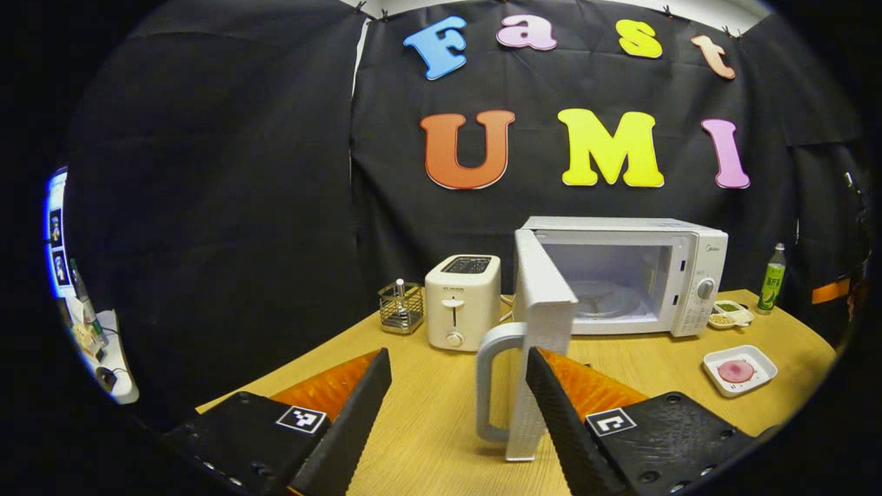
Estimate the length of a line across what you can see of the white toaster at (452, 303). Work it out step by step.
Actual size ≈ 12.4 cm
Endpoints: (426, 303), (499, 303)
Size in the image = 499 − 426 = 73 px
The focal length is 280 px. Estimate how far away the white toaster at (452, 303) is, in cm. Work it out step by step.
Distance from the camera = focal length × actual size ÷ size in the image = 280 × 12.4 ÷ 73 = 47.6 cm
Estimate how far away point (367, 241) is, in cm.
92.7
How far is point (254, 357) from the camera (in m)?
0.56
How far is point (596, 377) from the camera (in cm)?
10.0
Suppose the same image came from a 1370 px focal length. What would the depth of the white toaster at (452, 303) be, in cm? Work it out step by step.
Distance from the camera = focal length × actual size ÷ size in the image = 1370 × 12.4 ÷ 73 = 232.7 cm
